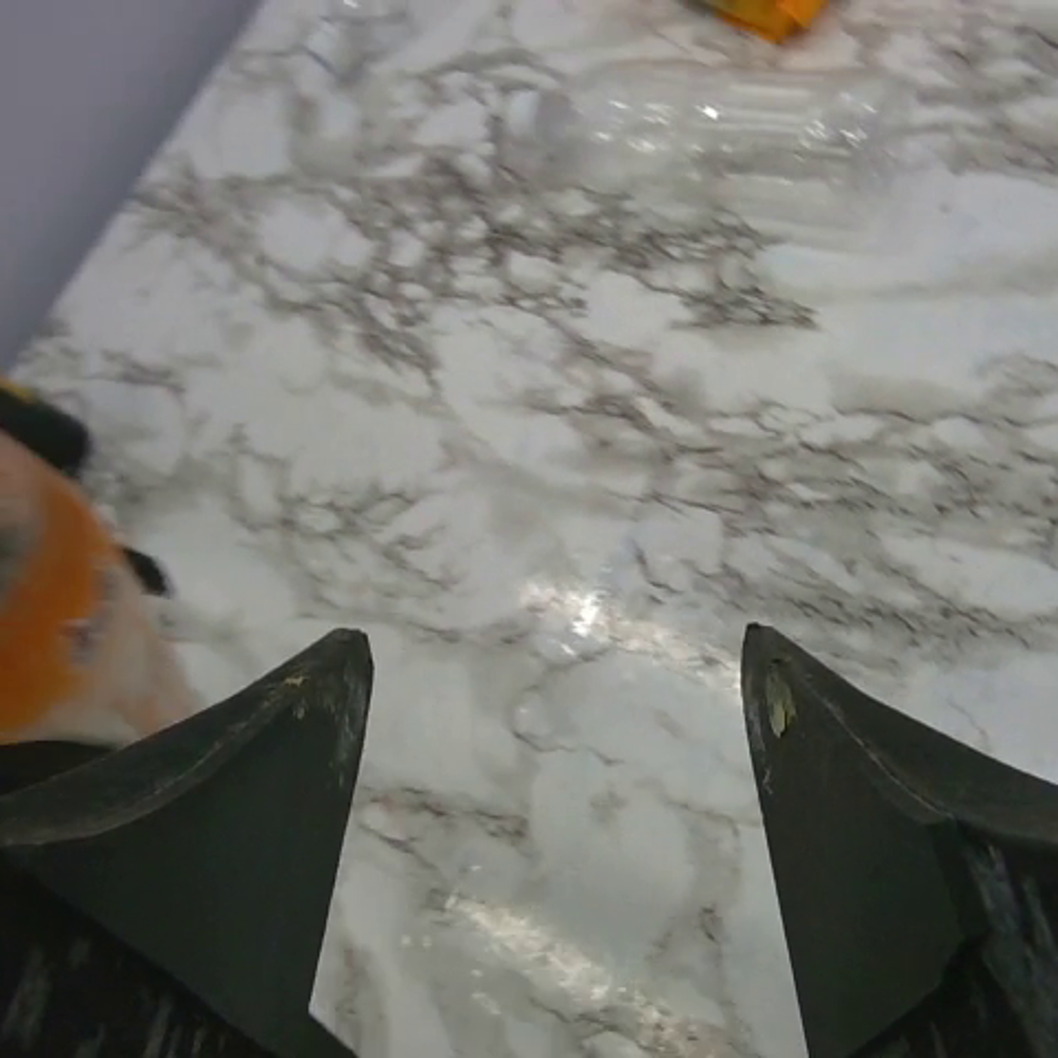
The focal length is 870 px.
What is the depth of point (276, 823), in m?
0.10
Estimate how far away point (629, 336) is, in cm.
43.9
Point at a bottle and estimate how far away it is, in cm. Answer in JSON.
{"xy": [16, 633], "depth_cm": 14.2}
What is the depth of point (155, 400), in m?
0.56
